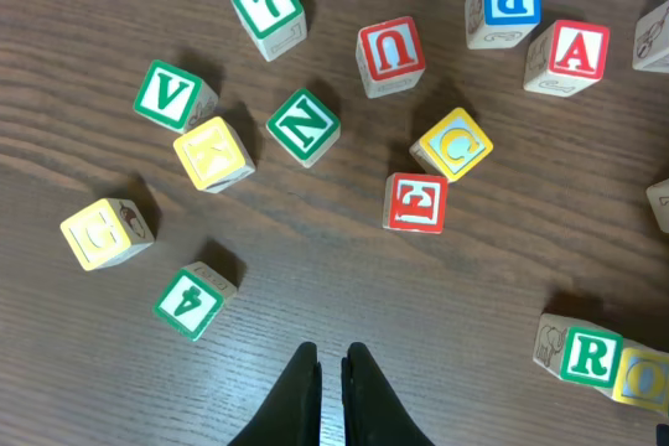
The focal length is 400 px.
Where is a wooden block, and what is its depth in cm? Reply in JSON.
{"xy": [107, 233], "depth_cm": 21.6}
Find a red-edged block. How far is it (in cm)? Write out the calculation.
Position in the image: (415, 203)
Opposite edges: (386, 199), (445, 205)
Size in pixels = √((445 - 386)² + (205 - 199)²) = 59 px
Actual size ≈ 3.1 cm
Depth = focal length · actual size / size in pixels = 400 · 3.1 / 59 = 21.0 cm
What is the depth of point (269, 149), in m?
0.245
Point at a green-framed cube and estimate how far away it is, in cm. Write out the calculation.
Position in the image: (302, 125)
Opposite edges: (284, 148), (325, 107)
Size in pixels = √((325 - 284)² + (148 - 107)²) = 58 px
Actual size ≈ 3.1 cm
Depth = focal length · actual size / size in pixels = 400 · 3.1 / 58 = 21.4 cm
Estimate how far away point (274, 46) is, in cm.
22.9
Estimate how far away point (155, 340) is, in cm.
24.7
